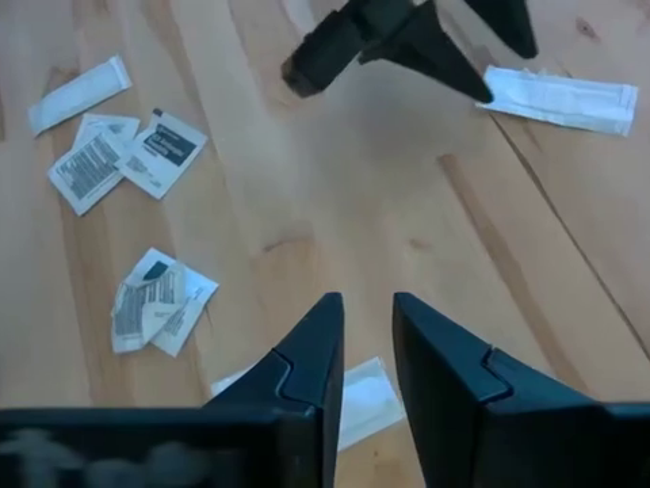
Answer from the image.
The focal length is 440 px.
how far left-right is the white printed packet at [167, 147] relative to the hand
Left by 13.1 cm.
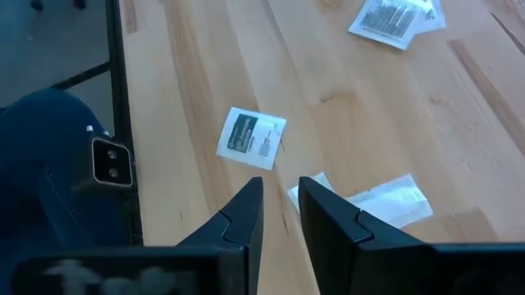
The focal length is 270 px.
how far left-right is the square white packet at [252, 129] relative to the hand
Left by 2.0 cm.
